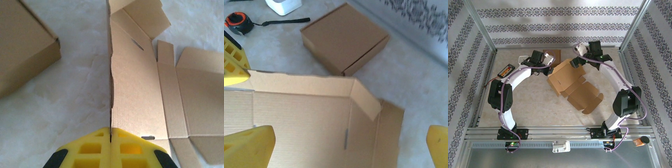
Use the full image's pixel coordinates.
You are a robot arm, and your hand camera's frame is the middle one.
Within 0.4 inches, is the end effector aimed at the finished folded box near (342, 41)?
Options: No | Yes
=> No
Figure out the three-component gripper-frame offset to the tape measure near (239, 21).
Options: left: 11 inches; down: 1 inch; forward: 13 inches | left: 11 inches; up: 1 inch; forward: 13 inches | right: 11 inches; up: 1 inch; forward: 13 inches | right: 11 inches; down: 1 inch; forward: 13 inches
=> left: 11 inches; up: 1 inch; forward: 13 inches
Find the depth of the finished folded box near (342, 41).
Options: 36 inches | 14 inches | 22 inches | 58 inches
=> 14 inches
